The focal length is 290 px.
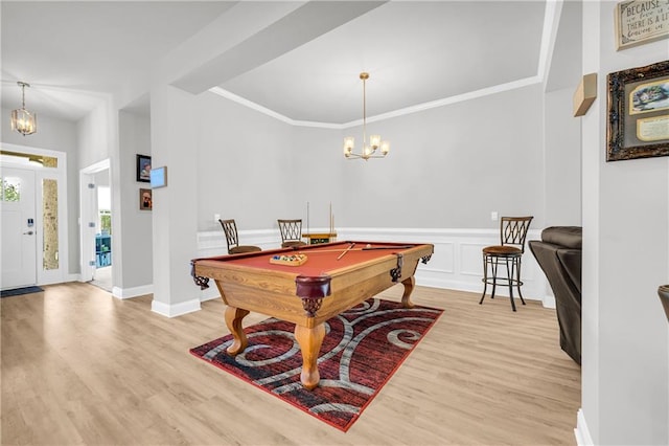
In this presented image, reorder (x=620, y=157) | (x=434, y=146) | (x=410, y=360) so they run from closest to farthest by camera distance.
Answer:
(x=620, y=157) < (x=410, y=360) < (x=434, y=146)

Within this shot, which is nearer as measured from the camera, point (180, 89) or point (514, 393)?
point (514, 393)

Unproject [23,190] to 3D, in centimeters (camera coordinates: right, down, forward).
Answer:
(-533, -56, 493)

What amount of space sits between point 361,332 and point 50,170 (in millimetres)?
6255

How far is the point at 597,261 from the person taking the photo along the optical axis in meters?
1.20

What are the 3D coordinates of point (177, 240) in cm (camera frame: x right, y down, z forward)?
(-185, 20, 339)

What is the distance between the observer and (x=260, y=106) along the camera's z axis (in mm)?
4984

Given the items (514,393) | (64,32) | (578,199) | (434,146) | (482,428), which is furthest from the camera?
(434,146)

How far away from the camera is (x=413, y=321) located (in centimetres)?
304

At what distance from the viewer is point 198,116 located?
13.1 ft

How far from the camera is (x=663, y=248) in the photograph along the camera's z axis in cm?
107

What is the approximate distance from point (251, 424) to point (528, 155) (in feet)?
14.6

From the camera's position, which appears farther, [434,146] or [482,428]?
[434,146]

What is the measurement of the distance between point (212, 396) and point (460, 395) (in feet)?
5.03

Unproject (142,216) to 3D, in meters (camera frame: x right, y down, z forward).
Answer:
(-2.96, -0.10, 4.43)

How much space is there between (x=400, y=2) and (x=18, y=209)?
6.62 meters

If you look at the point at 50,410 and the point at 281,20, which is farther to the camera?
the point at 281,20

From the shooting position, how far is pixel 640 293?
110cm

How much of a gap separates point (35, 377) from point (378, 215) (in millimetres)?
4622

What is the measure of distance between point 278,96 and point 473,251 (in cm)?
389

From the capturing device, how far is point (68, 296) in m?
4.29

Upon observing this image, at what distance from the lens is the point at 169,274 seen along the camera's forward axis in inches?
131

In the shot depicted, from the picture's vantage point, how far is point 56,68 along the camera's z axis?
358 centimetres
